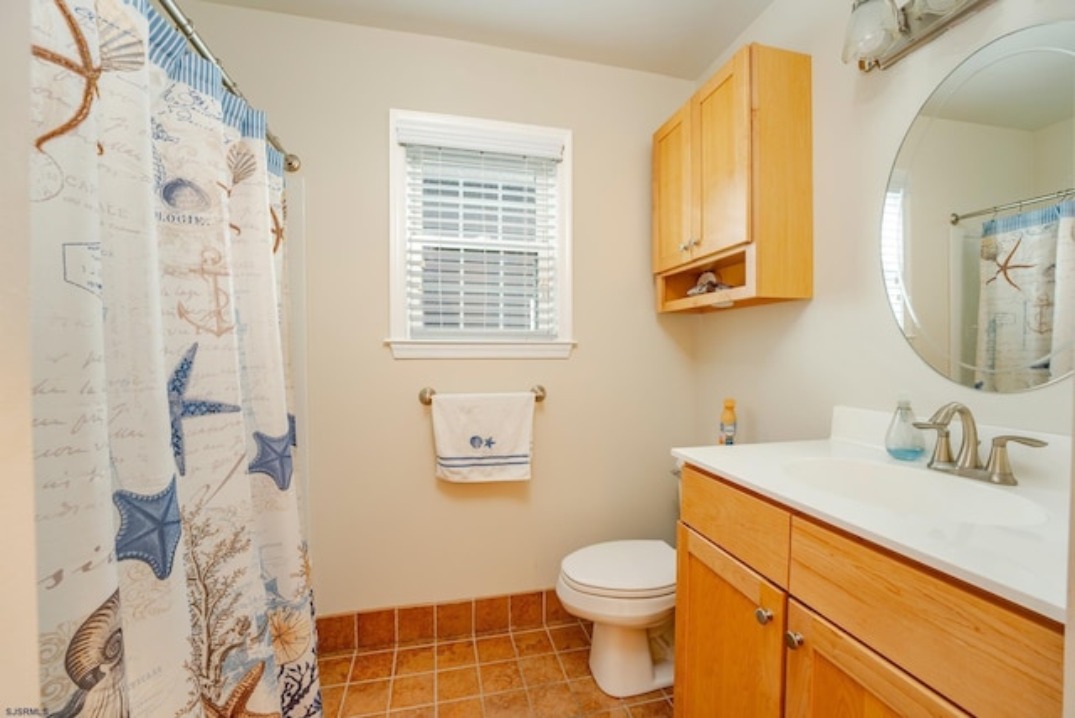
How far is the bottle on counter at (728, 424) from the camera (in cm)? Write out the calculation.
Opposite edges: (729, 398), (726, 445)
Physical span: about 17.4 cm
Span in the image = sqrt((729 - 726)^2 + (445 - 398)^2) = 47 px
Focal length: about 420 px
Depth = focal length * physical span / span in the image = 420 * 17.4 / 47 = 155.5 cm
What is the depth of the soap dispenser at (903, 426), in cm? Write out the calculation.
Opposite edges: (897, 402), (921, 459)
Physical span: about 15.1 cm
Span in the image = sqrt((921 - 897)^2 + (459 - 402)^2) = 62 px
Depth = focal length * physical span / span in the image = 420 * 15.1 / 62 = 102.3 cm
